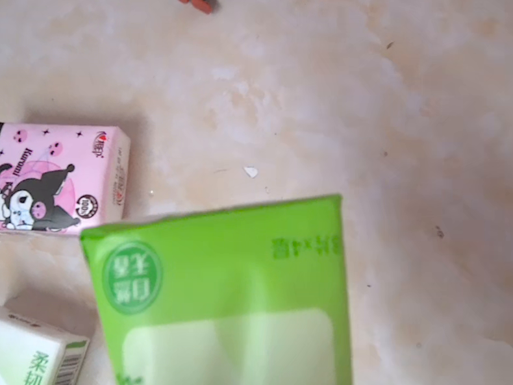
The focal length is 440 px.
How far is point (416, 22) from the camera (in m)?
0.249
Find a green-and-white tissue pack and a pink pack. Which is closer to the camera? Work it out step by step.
Green-and-white tissue pack: pixel (219, 289), depth ≈ 8.2 cm
Pink pack: pixel (46, 173), depth ≈ 21.9 cm
Compare the depths: 8.2 < 21.9
Closer: green-and-white tissue pack
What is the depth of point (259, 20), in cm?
25.8
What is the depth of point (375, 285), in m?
0.218
